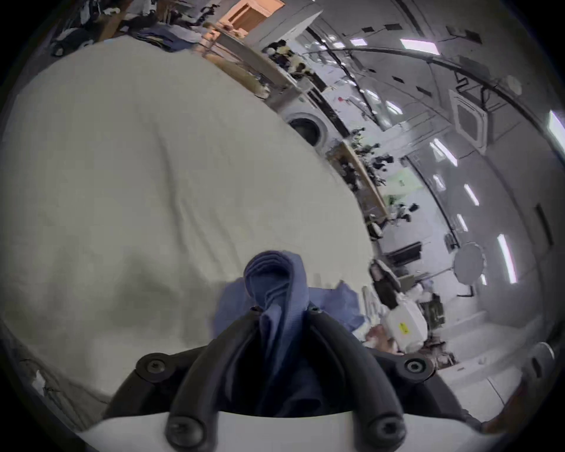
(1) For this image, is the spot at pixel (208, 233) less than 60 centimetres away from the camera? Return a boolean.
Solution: true
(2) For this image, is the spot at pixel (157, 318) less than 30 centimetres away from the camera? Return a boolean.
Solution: true
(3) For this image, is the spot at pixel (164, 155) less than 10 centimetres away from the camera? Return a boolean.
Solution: false
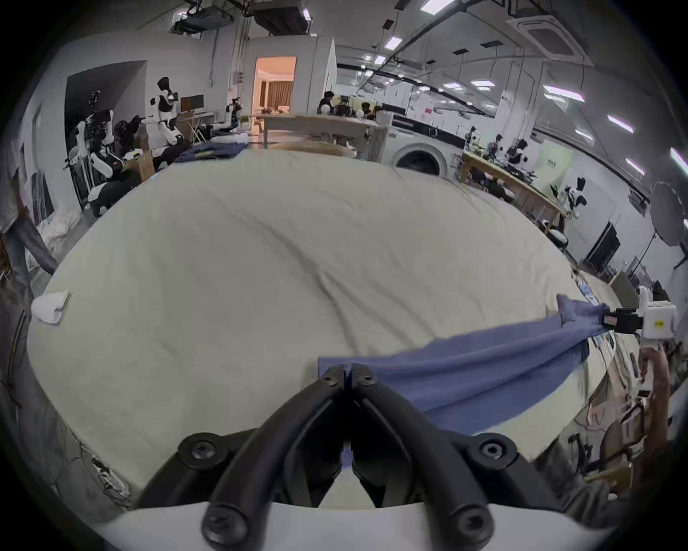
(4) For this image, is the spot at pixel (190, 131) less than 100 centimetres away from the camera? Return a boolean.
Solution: false
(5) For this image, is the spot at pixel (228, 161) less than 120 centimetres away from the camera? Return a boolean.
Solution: true
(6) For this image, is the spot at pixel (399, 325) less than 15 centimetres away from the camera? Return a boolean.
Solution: false
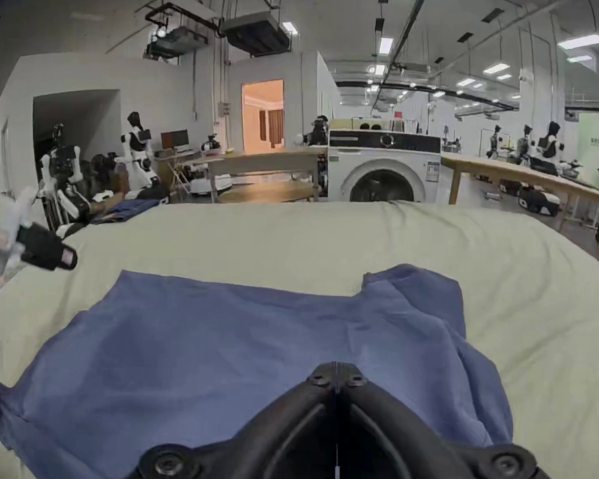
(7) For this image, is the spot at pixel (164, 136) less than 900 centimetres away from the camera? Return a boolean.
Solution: true
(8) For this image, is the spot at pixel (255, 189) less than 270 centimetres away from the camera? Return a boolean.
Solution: true
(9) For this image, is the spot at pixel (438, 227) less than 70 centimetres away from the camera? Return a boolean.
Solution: true
